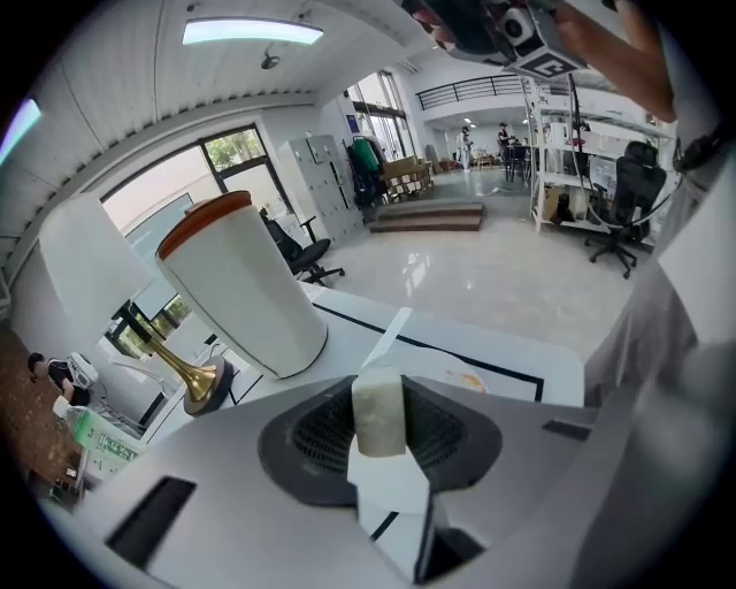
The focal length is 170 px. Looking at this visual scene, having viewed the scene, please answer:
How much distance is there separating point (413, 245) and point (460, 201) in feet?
4.000

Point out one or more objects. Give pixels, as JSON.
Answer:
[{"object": "food", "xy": [378, 411]}, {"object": "small white plate", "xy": [470, 376]}]

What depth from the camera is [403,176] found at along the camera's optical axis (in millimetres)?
3026

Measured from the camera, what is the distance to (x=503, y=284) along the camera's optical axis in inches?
50.11

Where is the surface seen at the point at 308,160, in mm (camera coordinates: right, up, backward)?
(-999, 2076, -2239)

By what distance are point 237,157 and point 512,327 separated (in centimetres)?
402.6

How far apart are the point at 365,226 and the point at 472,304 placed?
111.67 inches

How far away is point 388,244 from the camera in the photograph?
2472 mm

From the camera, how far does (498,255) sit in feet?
5.089

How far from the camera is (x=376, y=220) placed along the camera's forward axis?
10.720ft

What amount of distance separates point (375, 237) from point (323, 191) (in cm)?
117.8

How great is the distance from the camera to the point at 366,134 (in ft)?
12.296

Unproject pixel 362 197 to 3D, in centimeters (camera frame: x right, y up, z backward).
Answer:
(-19.3, 187.3, -314.0)

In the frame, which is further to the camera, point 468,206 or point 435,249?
point 468,206

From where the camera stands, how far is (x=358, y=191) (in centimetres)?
307.2

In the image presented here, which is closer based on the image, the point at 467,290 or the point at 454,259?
the point at 467,290

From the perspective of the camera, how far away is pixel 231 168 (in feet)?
6.225

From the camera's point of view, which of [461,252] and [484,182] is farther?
[484,182]
